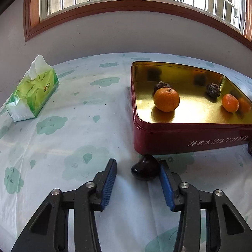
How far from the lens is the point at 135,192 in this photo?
10.5cm

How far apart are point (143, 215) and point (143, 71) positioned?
243 millimetres

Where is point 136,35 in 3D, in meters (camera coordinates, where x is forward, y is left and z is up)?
(0.465, -0.041, 0.451)

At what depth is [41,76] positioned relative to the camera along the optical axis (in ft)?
0.695

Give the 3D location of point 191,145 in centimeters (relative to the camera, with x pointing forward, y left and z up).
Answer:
(11.8, -7.3, -2.1)

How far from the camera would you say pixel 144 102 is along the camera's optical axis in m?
0.199

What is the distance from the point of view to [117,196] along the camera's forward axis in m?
0.103

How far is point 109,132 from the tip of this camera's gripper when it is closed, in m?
0.056

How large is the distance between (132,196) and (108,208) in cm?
2.8

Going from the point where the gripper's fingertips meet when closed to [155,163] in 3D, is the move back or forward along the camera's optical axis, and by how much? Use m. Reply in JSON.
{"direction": "back", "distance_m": 0.022}

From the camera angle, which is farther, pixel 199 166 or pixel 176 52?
pixel 176 52

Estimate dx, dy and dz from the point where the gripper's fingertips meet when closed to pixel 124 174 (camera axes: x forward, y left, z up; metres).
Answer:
(-0.009, 0.014, -0.010)

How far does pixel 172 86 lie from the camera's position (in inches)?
9.37

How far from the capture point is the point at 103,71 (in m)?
0.305

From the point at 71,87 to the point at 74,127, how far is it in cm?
14.1

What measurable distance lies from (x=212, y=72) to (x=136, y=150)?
0.259 m

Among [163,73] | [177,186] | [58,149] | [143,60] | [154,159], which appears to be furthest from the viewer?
[143,60]

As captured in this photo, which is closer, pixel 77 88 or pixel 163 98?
pixel 163 98

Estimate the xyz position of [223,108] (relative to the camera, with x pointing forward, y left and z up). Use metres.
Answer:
(0.189, -0.205, 0.040)

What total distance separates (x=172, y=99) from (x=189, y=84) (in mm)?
131

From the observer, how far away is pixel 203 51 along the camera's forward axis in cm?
48.4

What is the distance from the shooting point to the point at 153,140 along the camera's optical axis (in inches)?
4.39

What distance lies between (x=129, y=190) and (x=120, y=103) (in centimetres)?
13.8

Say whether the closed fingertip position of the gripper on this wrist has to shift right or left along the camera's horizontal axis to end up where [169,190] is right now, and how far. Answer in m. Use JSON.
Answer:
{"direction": "right", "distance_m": 0.018}

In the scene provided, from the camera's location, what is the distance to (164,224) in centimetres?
7.9

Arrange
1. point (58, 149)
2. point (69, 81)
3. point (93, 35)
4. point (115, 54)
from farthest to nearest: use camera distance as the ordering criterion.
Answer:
point (93, 35) > point (115, 54) > point (69, 81) > point (58, 149)
